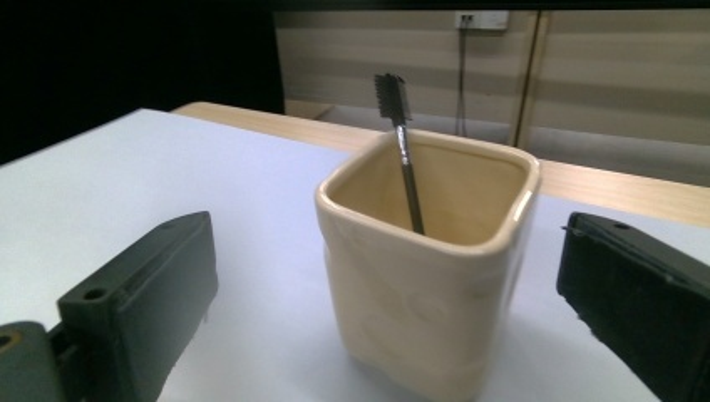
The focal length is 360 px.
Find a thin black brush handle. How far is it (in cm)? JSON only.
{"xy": [407, 171], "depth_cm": 18.7}
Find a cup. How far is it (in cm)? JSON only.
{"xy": [422, 287], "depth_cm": 13.5}
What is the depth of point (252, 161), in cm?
41.7
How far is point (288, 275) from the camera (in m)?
0.266
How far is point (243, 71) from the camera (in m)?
1.237
